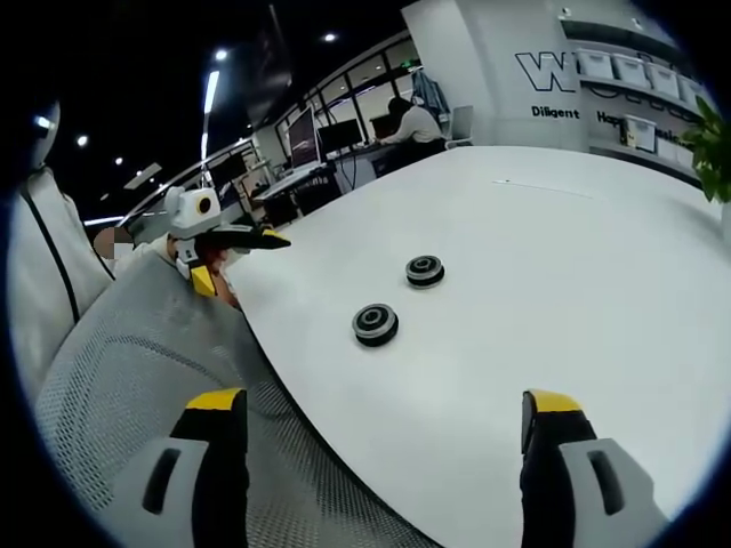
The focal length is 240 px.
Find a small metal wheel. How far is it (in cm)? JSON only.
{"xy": [374, 322], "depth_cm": 22.0}
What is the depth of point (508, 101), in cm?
160.6
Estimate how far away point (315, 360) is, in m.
0.228
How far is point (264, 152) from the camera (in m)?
4.654
